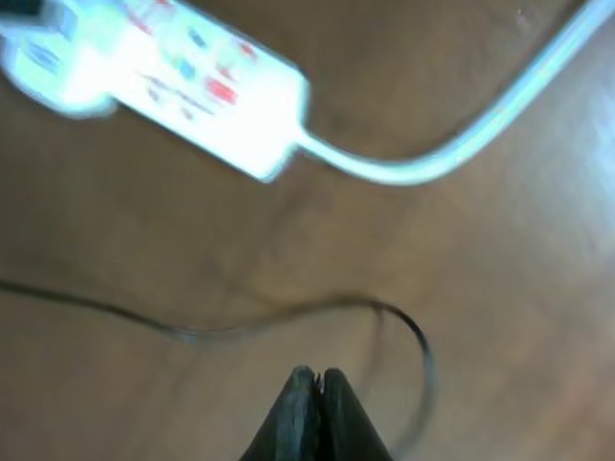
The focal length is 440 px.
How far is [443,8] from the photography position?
25.4 cm

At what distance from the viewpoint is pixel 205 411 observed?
0.339 meters

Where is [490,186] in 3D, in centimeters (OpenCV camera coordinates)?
(11.6, -2.8, 27.6)

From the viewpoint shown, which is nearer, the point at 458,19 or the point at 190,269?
the point at 458,19

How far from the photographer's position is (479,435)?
0.321 meters

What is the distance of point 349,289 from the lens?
30.3cm

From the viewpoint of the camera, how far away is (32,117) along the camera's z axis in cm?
29.8

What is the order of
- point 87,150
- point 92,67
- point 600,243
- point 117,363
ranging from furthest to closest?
point 117,363
point 87,150
point 600,243
point 92,67

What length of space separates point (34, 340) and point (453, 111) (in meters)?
0.343

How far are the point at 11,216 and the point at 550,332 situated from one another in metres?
0.384

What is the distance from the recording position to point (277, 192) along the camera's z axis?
0.291 m

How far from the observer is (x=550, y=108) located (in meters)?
0.260

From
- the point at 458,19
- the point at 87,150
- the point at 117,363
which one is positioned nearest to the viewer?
the point at 458,19

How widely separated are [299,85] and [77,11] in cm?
11.8

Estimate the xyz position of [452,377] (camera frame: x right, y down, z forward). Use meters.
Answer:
(0.103, 0.104, 0.311)

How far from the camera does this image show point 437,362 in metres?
0.310

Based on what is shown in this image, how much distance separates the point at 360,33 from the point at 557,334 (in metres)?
0.237

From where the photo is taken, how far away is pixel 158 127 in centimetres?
29.0

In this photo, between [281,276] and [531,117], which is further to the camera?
[281,276]

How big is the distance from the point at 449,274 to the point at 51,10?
0.272m

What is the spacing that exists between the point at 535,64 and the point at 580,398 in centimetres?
23.1

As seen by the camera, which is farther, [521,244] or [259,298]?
[259,298]

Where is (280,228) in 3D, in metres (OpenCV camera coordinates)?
(-0.018, -0.001, 0.297)
